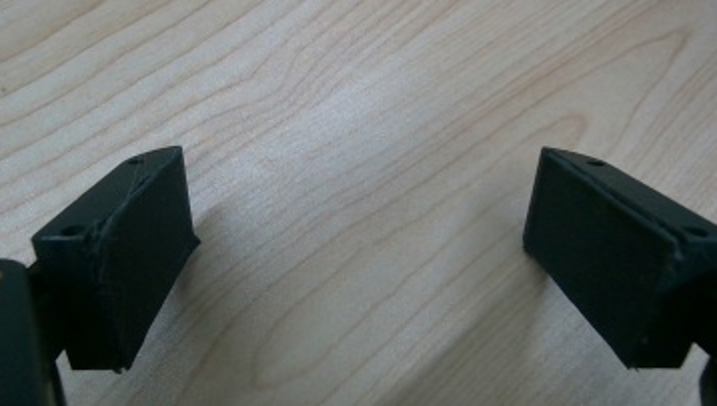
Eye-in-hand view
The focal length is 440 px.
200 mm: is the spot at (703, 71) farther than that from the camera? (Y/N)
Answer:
N
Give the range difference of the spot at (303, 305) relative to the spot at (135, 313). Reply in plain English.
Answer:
It's 34 mm deeper.
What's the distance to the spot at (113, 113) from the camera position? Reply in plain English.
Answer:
Its depth is about 116 mm.
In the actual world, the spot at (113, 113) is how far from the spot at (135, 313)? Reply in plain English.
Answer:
That's roughly 73 mm.
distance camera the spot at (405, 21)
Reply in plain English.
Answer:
I'd say 134 mm.
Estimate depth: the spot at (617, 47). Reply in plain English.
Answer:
Approximately 135 mm.
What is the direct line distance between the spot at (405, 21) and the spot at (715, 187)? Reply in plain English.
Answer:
Best guess: 96 mm.
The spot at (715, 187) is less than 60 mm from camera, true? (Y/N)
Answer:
N
